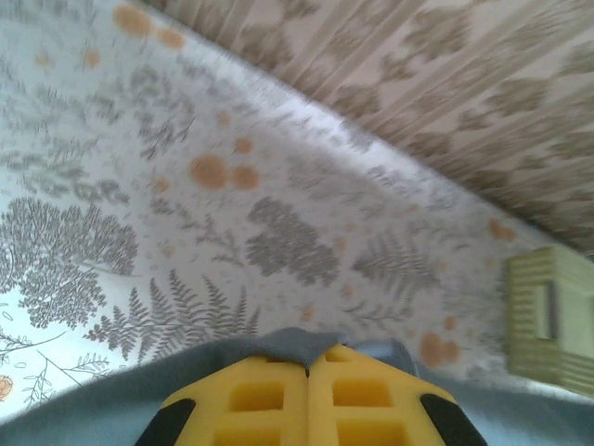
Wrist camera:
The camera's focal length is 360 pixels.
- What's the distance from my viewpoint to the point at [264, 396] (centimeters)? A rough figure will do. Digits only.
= 7
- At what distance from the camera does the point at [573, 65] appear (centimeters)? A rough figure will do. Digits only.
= 39
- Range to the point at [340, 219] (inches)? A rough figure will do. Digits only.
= 18
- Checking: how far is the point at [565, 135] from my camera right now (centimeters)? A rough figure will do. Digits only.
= 48
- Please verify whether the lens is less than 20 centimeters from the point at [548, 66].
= no
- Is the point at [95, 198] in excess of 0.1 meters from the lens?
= yes
